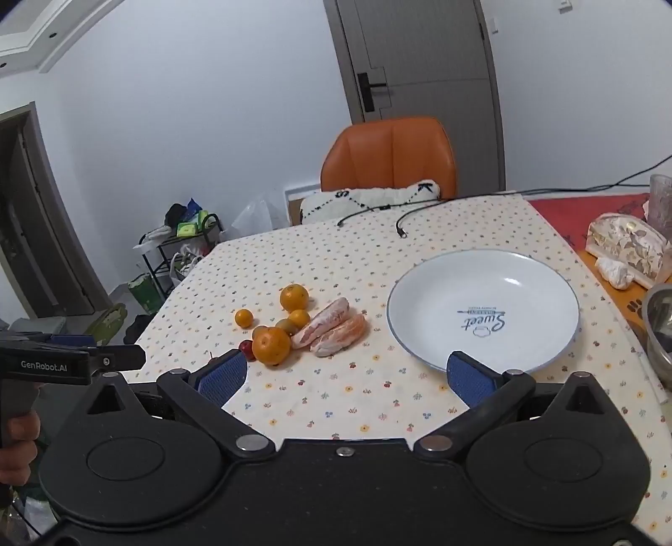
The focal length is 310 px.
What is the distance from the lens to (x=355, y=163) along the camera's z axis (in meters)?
1.045

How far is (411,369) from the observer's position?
29.6 cm

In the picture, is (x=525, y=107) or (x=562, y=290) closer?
(x=562, y=290)

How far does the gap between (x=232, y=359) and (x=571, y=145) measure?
4.416ft

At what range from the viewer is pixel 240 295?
1.602 feet

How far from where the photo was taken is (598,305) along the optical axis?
0.932 ft

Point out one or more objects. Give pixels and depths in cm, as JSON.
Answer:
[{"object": "peeled segments", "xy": [324, 323], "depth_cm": 34.5}, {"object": "plate", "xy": [482, 310], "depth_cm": 33.5}]

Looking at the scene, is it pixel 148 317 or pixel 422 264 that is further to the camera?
pixel 148 317

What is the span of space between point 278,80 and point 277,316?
1.655 metres

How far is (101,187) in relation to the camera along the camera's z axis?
188.1cm

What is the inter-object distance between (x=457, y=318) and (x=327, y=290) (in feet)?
0.631

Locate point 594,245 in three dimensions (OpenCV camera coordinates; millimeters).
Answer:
(375, -47, 361)

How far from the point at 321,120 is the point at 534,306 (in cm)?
168.2

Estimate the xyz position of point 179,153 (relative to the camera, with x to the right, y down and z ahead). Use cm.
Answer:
(-110.5, -82.5, 176.7)

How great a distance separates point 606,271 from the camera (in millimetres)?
316

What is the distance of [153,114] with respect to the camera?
1609 mm

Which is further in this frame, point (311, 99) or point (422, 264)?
point (311, 99)

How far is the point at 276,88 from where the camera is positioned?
5.098 ft
